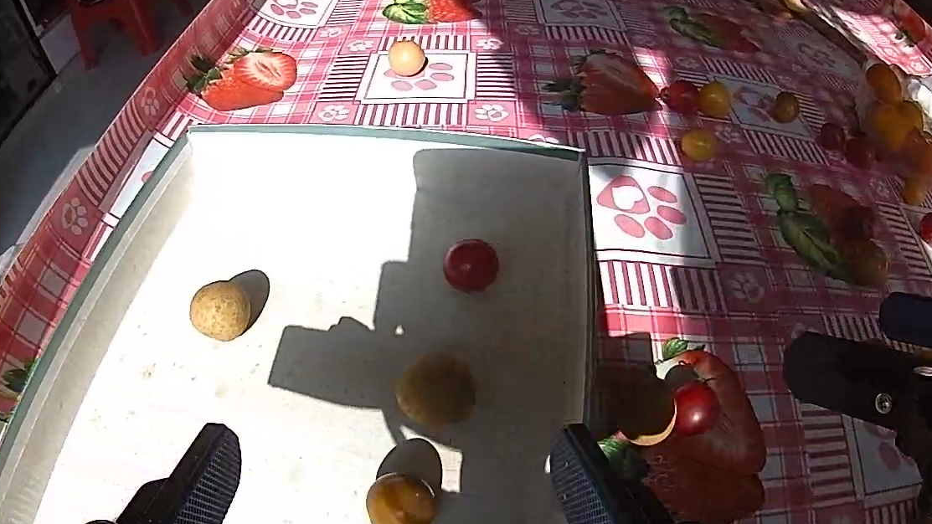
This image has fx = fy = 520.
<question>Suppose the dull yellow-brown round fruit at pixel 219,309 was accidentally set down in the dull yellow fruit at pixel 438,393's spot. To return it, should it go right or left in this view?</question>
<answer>left</answer>
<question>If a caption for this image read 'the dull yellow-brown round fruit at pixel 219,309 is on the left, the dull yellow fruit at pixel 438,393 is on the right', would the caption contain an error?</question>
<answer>no</answer>
